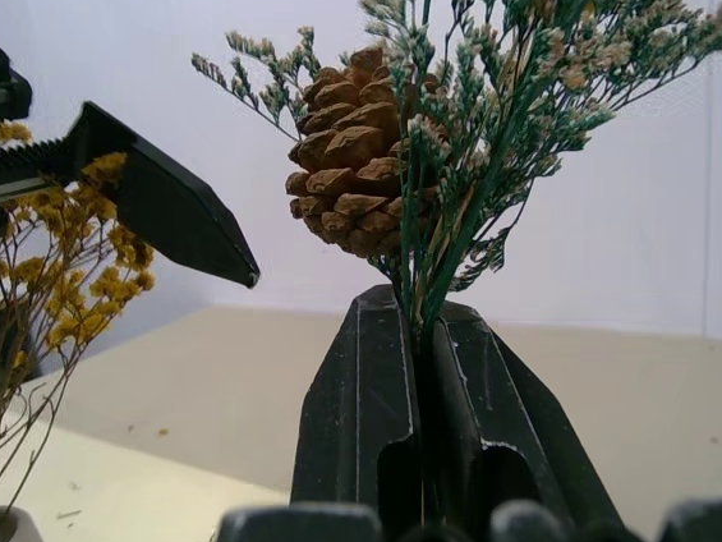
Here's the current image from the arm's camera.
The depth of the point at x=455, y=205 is 0.087 meters.
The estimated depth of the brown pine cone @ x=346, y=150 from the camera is 0.093 meters.
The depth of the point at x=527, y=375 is 0.070 meters.
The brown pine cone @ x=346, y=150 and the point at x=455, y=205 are 0.023 meters apart.
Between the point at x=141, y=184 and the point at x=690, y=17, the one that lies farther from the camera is the point at x=141, y=184.
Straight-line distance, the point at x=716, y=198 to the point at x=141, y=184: 0.587 meters.
